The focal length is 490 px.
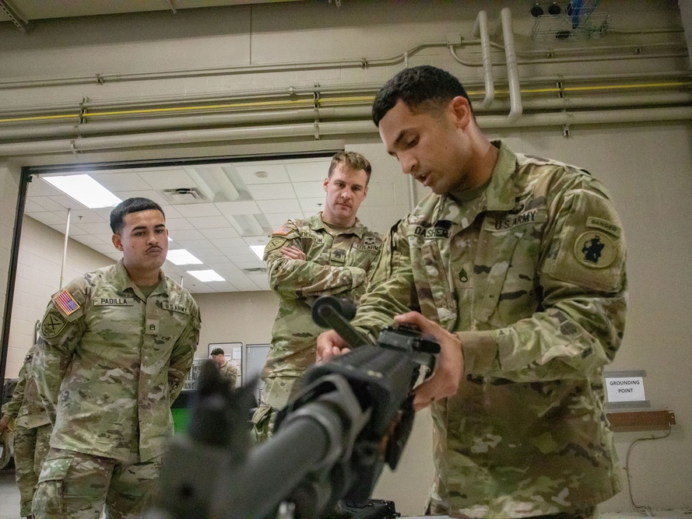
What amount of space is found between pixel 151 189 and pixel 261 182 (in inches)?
53.2

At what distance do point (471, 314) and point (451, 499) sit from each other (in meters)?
0.38

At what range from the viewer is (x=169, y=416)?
212cm

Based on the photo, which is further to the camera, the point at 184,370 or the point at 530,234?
the point at 184,370

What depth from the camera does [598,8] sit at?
375cm

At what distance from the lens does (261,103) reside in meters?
3.63

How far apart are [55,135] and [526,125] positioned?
11.4 ft

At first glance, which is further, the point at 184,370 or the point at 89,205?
the point at 89,205

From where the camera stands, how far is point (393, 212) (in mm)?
3409

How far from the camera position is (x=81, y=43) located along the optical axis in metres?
3.95

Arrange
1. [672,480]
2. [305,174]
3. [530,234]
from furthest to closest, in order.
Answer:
1. [305,174]
2. [672,480]
3. [530,234]

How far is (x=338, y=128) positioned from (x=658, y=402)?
2.73 m

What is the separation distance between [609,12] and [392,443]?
4226mm

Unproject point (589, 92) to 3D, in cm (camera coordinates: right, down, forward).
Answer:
(173, -119, 354)

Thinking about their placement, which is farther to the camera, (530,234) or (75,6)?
(75,6)

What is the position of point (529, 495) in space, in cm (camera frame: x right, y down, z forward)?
(35, 44, 93)

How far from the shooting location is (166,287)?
7.47 ft

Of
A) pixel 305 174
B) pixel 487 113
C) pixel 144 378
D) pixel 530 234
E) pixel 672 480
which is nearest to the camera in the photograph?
pixel 530 234

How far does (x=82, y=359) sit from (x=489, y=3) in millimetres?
3674

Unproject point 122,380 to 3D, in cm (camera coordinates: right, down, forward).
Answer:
(-92, 50, 202)

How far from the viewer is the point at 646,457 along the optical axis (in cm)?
300

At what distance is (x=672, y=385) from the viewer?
3110 millimetres

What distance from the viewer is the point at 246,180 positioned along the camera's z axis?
5.70 metres
